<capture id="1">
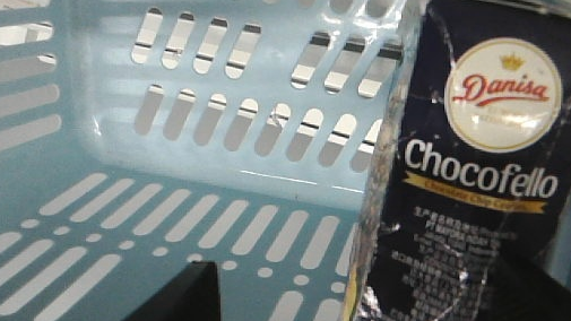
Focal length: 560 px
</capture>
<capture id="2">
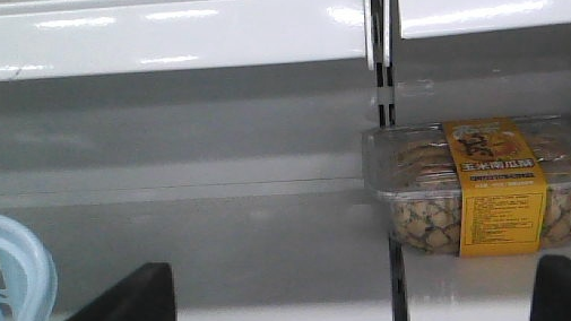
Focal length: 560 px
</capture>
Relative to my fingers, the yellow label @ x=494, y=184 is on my right.
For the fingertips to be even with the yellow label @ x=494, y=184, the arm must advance 35 cm.
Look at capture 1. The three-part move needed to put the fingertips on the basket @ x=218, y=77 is 7 cm to the left, 1 cm up and 19 cm forward.
